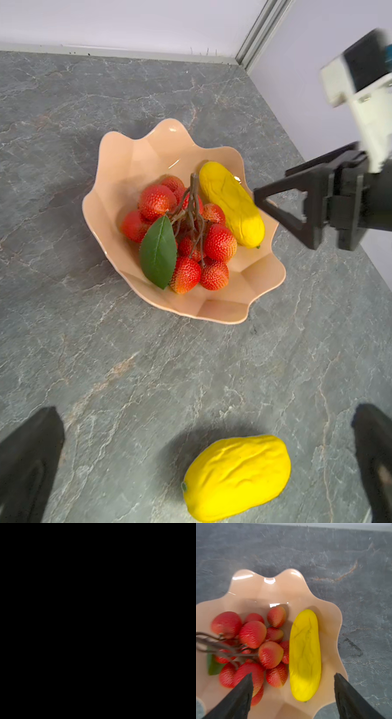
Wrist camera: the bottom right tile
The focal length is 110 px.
(1) Left of the end effector or right of it, where's the glossy yellow ribbed oblong fruit at column 304, row 655? Reply in plain English.
Solution: Right for the glossy yellow ribbed oblong fruit at column 304, row 655.
(2) Given the gripper's current pointing direction, how far ahead of the fingertips is the glossy yellow ribbed oblong fruit at column 304, row 655 in meters? No need to be exact. Reply in plain English.
Solution: It's 0.05 m.
